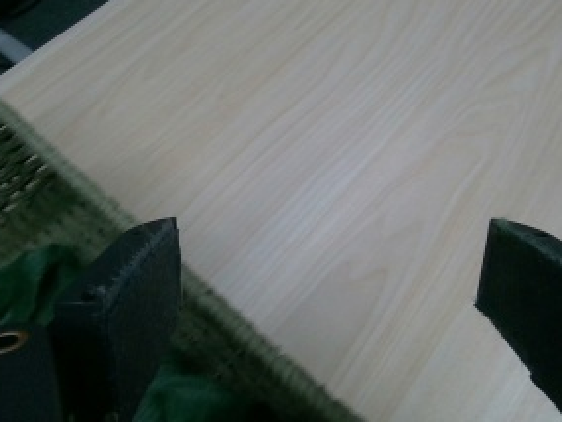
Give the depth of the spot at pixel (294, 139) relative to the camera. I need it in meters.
From the viewpoint of this photo, the spot at pixel (294, 139) is 0.32 meters away.

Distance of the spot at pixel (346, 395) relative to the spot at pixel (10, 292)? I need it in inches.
Between the spot at pixel (10, 292) and the spot at pixel (346, 395), the distance is 8 inches.

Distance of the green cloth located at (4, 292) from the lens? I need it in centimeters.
In camera coordinates, the green cloth located at (4, 292) has a depth of 23 centimeters.

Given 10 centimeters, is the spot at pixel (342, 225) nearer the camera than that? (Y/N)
N

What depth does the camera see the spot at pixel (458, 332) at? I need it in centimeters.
The spot at pixel (458, 332) lies at roughly 24 centimeters from the camera.

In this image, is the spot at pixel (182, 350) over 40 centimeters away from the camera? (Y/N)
N

